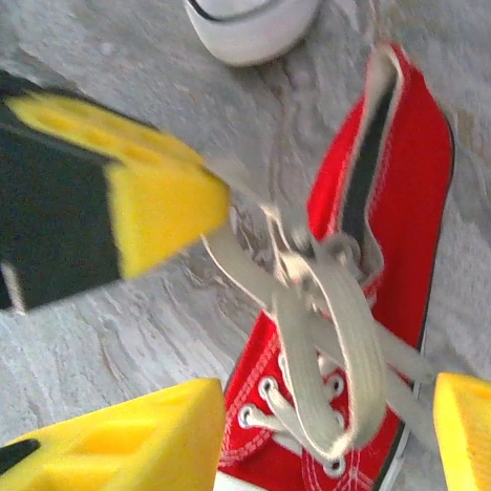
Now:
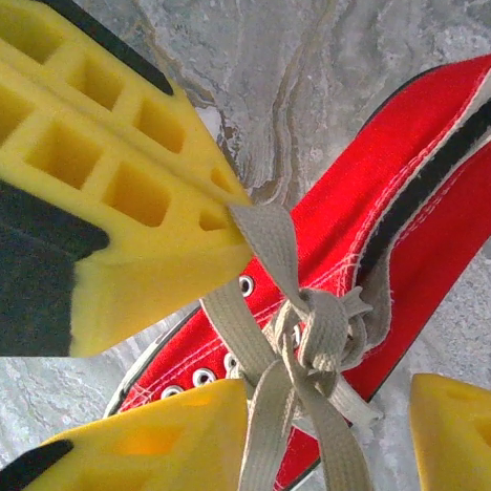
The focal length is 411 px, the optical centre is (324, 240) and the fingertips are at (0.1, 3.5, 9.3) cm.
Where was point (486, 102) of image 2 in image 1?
[382, 94]
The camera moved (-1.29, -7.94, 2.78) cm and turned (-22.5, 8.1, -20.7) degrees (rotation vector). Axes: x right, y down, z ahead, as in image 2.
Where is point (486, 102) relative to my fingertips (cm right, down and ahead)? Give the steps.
Match in image 1: (382, 94)
Lens distortion: small
Corrected for the turn = (382, 94) rotated by (22.5, -8.1, 20.7) degrees = (423, -90)
Shift in y = -90 - 102 = -192 px
Pixels from centre = -90 - 240 = -330 px
Depth = (focal length * move down - pixels from centre * move ahead) / shift = (411 * (-7.94) - (-330) * 2.78) / (-192) = (-3263.34 - (-917.4)) / (-192) = -2345.94 / (-192) = 12.2 cm
Right of the camera = (x - centre x) * depth / focal length = (486 - 324) * 12.2 / 411 = 4.8 cm
Down from the camera = (y - centre y) * depth / focal length = (102 - 240) * 12.2 / 411 = -4.1 cm
Offset = (right, down, depth) - fingertips = (4.8, -4.1, 12.2) - (0.1, 3.5, 9.3) = (4.7, -7.6, 2.9) cm
Between the fingers? no
